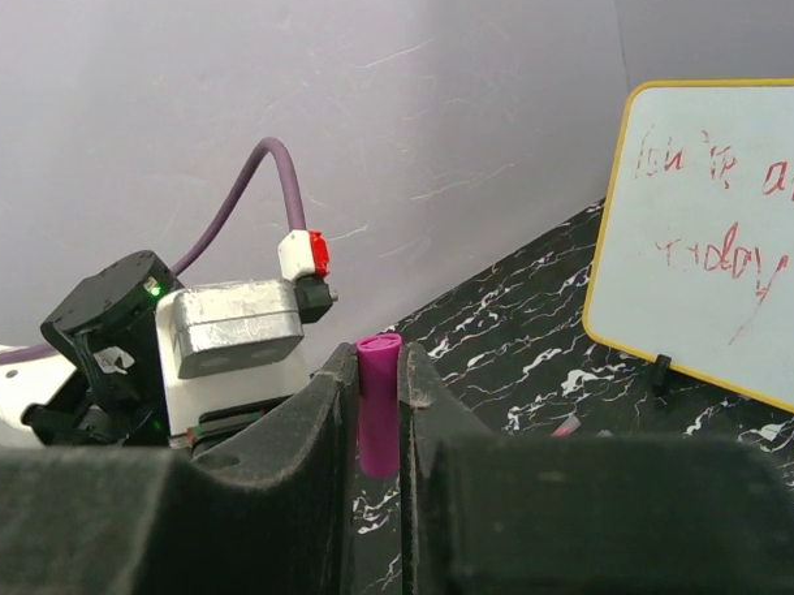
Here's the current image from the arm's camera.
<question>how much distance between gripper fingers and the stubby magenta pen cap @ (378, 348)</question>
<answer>6 mm</answer>
